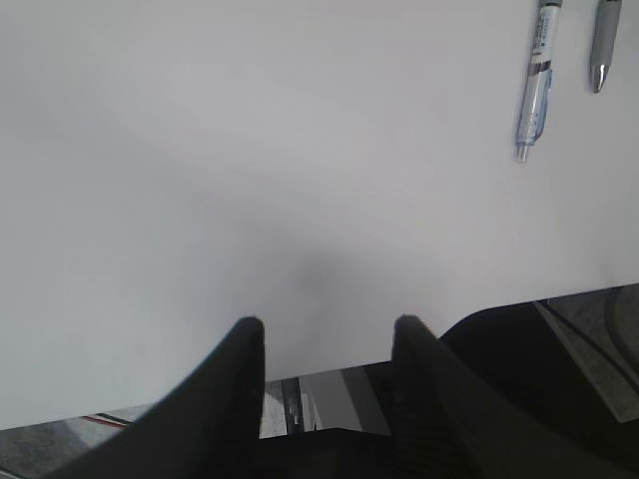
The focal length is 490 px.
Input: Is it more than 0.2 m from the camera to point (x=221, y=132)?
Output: Yes
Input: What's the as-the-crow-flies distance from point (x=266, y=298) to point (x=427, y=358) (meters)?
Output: 0.207 m
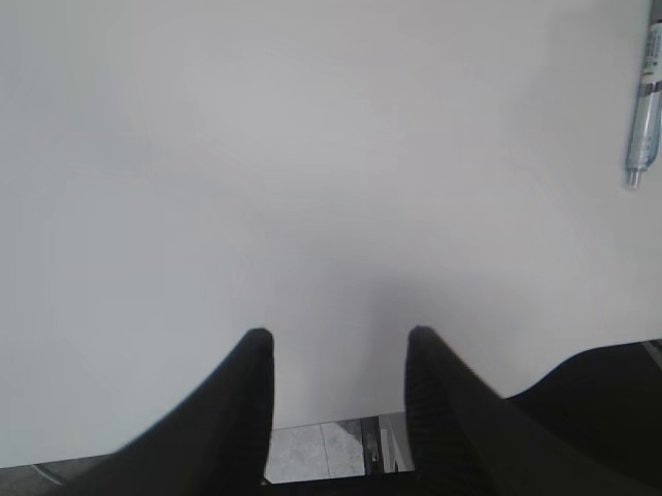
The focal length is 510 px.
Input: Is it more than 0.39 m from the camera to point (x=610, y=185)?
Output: No
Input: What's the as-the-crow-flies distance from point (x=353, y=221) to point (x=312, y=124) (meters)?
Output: 0.064 m
